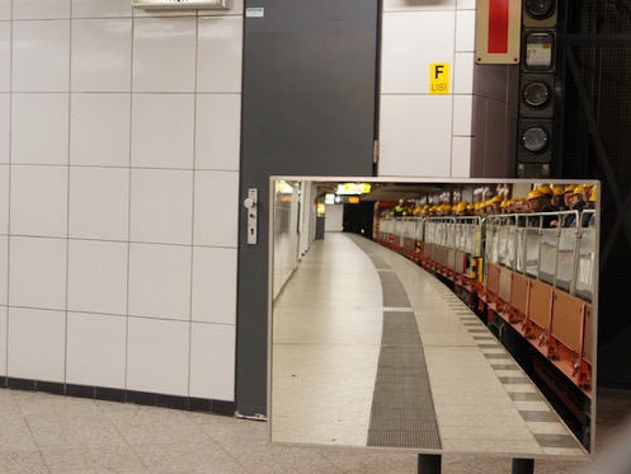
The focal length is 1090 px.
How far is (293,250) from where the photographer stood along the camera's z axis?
4445mm

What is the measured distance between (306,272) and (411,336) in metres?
0.50

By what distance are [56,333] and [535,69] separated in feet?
12.8

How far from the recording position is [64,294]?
25.1 ft

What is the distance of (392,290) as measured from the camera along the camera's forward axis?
436 cm

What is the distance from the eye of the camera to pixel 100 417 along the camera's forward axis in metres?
7.01

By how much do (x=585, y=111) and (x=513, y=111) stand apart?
2.87 feet

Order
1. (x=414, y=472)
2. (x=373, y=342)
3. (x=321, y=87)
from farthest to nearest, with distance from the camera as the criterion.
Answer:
(x=321, y=87) > (x=414, y=472) > (x=373, y=342)

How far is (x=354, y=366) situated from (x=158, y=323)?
319 cm

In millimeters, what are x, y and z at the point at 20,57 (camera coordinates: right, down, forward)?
(-2018, -1231, 7712)

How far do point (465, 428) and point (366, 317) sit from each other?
61cm

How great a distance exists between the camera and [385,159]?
6.67 metres

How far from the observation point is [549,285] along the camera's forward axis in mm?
4289

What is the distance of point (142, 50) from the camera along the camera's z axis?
7.27m

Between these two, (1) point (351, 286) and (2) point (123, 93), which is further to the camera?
(2) point (123, 93)

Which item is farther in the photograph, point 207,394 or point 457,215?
point 207,394

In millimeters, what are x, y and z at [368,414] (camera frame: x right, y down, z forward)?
(217, 722, 4408)

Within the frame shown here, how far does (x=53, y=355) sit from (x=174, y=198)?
57.6 inches

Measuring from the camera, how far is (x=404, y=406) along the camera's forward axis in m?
4.42

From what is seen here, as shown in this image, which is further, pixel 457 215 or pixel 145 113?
pixel 145 113

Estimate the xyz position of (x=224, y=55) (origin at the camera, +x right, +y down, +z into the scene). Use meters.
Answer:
(-0.58, -1.16, 7.04)

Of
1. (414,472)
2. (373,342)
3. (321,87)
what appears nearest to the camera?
(373,342)

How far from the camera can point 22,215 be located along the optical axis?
7.81m
